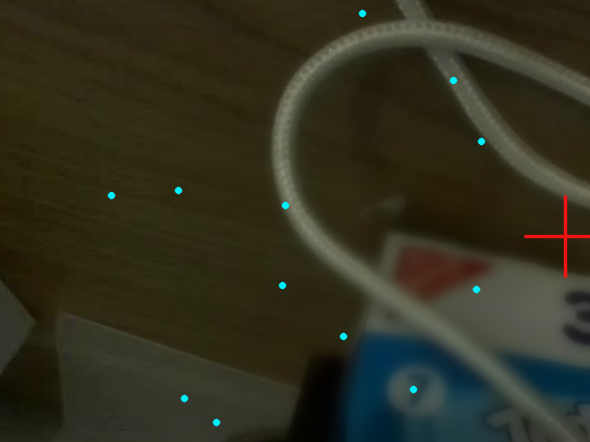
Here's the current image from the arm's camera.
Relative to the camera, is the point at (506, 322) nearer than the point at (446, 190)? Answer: Yes
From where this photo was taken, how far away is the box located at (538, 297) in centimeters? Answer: Roughly 19.6 cm
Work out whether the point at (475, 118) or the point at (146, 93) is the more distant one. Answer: The point at (146, 93)
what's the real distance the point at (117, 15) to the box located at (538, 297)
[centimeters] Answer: Roughly 14.1 cm
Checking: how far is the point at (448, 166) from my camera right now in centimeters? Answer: Roughly 22.4 cm
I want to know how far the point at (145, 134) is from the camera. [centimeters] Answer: Roughly 25.1 cm
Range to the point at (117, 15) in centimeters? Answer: Roughly 22.5 cm
